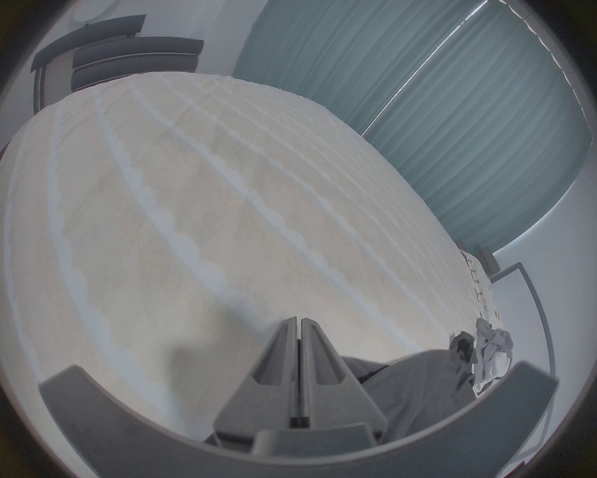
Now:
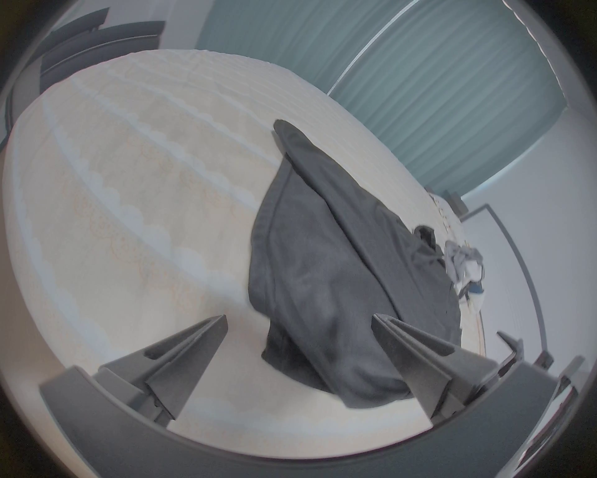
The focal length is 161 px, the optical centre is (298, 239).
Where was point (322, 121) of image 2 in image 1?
[362, 184]
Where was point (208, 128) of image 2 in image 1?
[159, 256]
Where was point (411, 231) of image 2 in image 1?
[450, 343]
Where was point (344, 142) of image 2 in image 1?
[388, 219]
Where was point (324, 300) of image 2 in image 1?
out of view
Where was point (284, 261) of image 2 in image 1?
out of view
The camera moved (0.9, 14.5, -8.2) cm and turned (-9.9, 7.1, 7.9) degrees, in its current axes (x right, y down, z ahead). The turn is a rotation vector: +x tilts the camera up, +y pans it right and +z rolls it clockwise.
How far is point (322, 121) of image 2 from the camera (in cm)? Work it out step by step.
In image 1: (362, 184)
Lens distortion: too large to triangulate
Estimated depth ~ 39.3 cm
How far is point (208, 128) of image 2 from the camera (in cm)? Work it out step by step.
In image 1: (159, 256)
Lens distortion: too large to triangulate
Estimated depth ~ 15.7 cm
